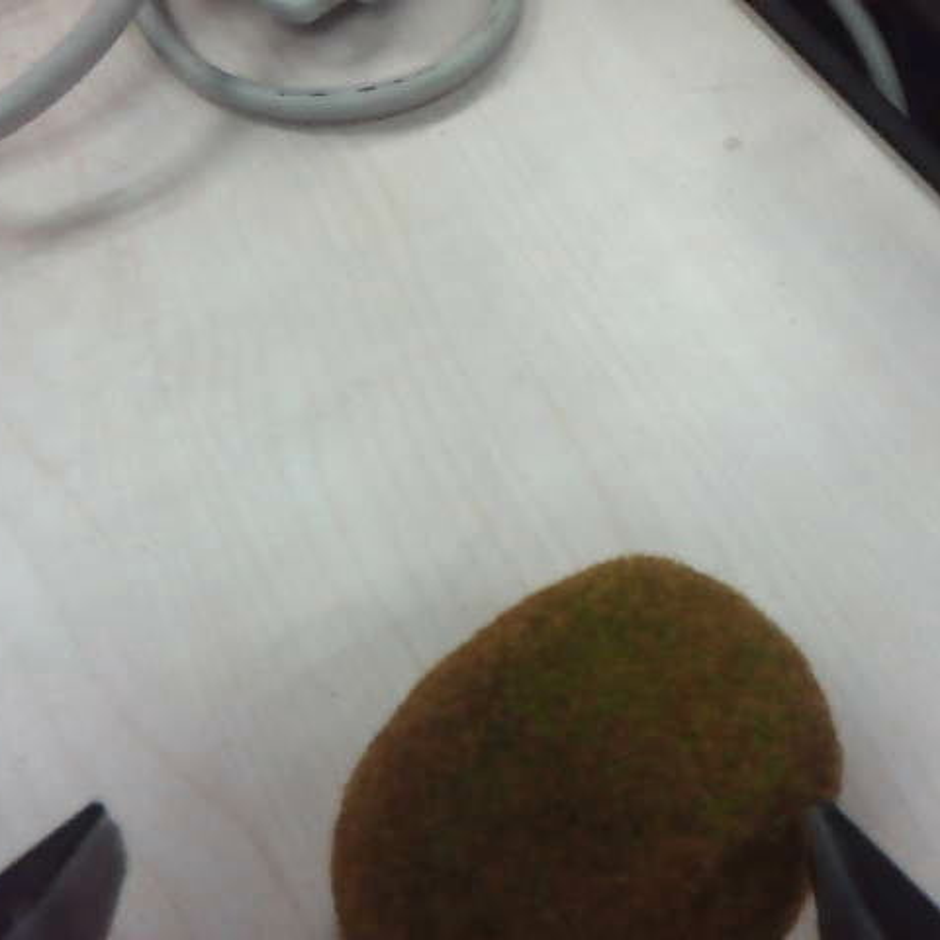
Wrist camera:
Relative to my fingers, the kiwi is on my right.
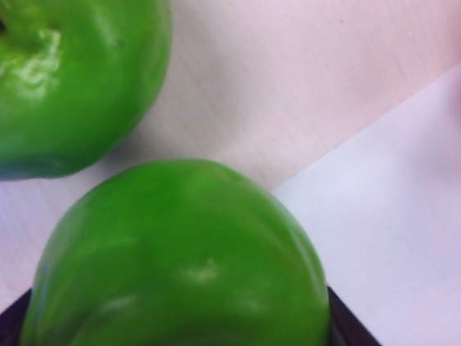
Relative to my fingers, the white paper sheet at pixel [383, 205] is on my right.
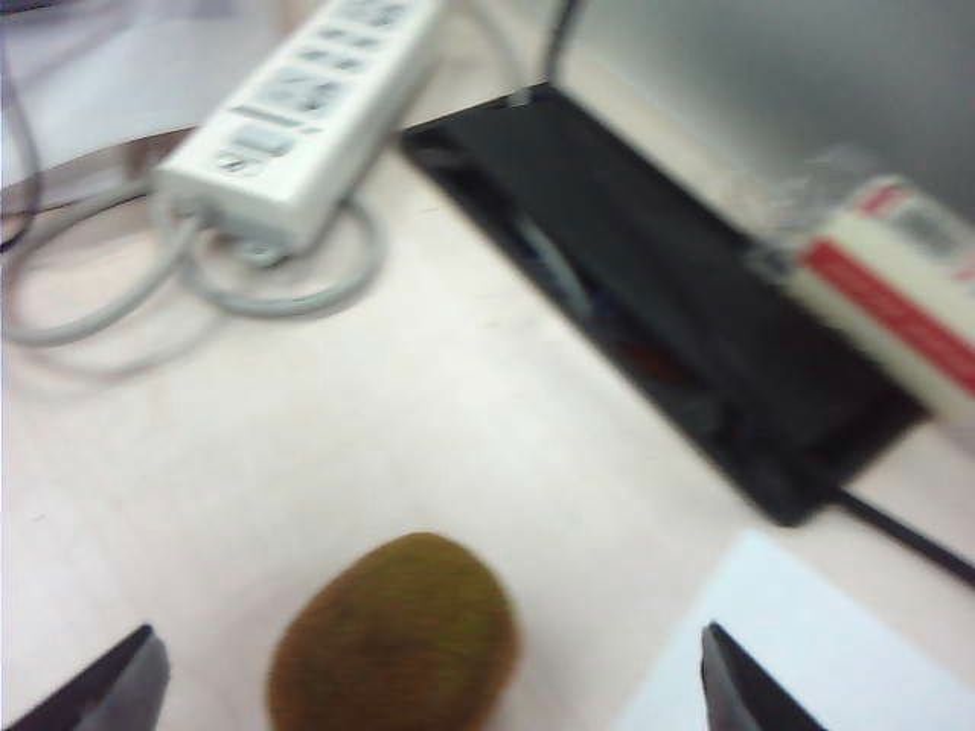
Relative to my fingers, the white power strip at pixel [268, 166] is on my left.
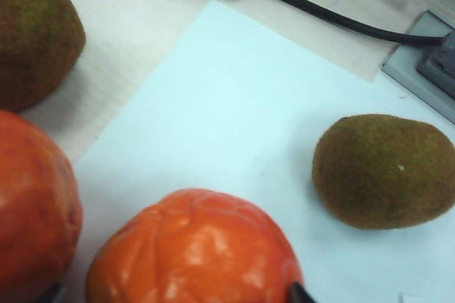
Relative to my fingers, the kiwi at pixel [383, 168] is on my right.
